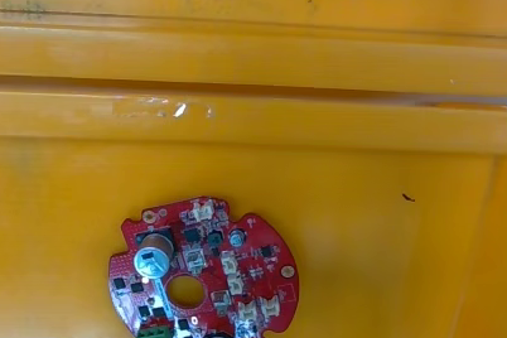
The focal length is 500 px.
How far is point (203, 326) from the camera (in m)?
0.24
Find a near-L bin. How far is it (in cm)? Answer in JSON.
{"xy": [24, 228], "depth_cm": 23.2}
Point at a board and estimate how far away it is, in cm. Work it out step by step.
Position in the image: (201, 286)
Edge pixels: (109, 281), (298, 281)
Span in pixels = 298 − 109 = 189 px
Real span ≈ 9.1 cm
Depth = focal length × real span ÷ span in pixels = 500 × 9.1 ÷ 189 = 24.1 cm
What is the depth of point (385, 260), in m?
0.25
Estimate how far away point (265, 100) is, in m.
0.16
